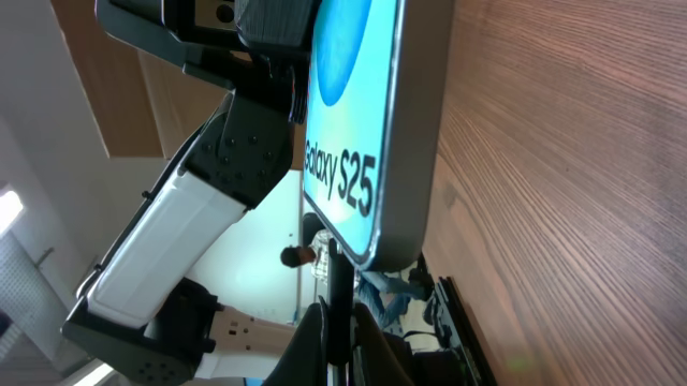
> Distance of the point at column 92, row 41 from the lens in cm?
roughly 72.2 centimeters
> Checking: how far is the phone at pixel column 369, row 118 from my camera right now in cm?
roughly 4.9 centimeters
> How far does the camera sit from the point at column 544, row 40 in cm?
roughly 35.2 centimeters
